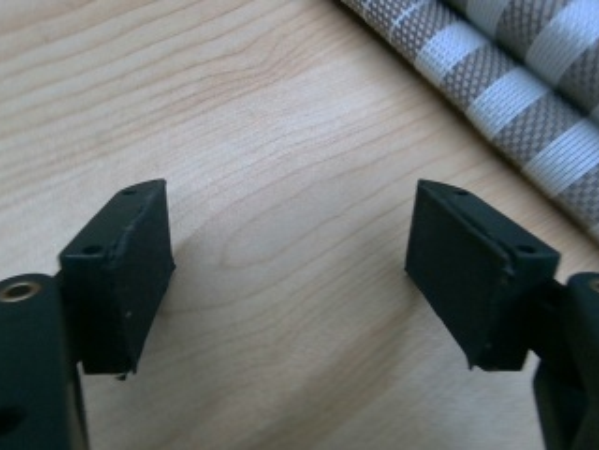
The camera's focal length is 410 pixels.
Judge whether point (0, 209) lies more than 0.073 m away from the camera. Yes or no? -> Yes
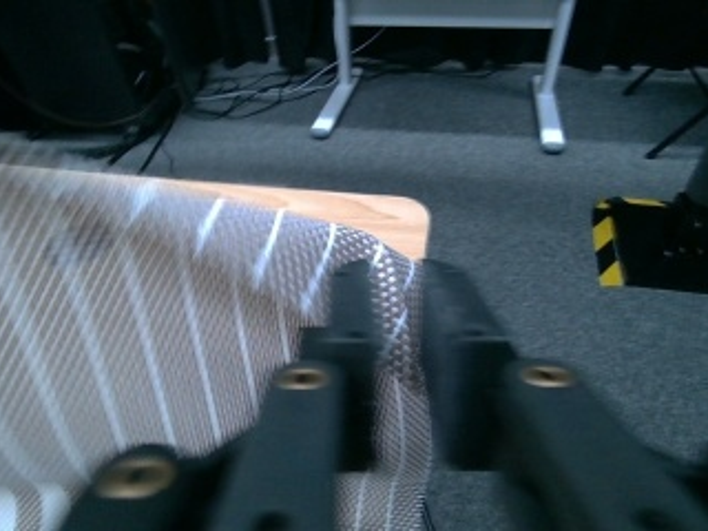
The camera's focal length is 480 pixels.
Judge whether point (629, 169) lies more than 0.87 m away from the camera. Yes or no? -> Yes
